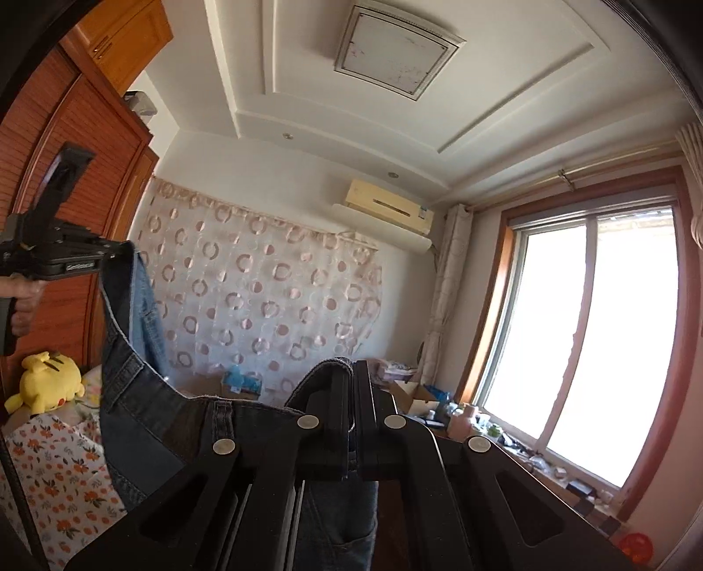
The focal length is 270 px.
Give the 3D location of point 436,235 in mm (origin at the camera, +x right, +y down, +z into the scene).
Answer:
(1223, -884, 3669)

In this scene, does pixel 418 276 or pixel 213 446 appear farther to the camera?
pixel 418 276

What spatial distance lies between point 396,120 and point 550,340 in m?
2.536

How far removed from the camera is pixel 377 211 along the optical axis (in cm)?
305.9

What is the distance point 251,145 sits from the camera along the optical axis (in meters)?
2.990

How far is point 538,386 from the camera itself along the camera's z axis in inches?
74.18

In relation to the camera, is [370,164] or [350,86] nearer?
[350,86]

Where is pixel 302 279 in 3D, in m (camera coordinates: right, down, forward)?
(-0.473, -0.171, 2.566)

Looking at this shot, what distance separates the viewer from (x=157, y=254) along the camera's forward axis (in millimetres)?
2124

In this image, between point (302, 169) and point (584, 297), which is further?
point (302, 169)

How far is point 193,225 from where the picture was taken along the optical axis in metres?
2.227

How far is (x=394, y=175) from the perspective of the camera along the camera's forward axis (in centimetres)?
328.7

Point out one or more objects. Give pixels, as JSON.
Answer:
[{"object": "pant leg", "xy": [338, 518]}, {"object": "yellow plush toy", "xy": [45, 382]}, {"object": "orange-flowered sheet", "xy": [52, 475]}]

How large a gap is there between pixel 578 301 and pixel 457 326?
1674 millimetres

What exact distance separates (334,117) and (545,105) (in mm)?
2057

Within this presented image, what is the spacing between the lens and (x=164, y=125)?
91.71 inches

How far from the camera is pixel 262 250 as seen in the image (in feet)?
8.020

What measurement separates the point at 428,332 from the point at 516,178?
7.231ft
